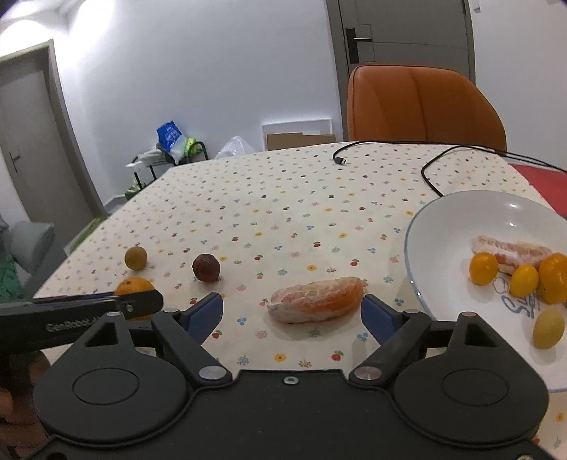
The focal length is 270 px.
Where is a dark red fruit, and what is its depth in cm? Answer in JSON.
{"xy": [205, 265], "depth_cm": 22.1}
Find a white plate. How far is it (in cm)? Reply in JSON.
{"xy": [443, 230], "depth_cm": 20.1}
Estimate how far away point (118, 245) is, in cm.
31.3
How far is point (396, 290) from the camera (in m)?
0.189
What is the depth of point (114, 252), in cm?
29.9
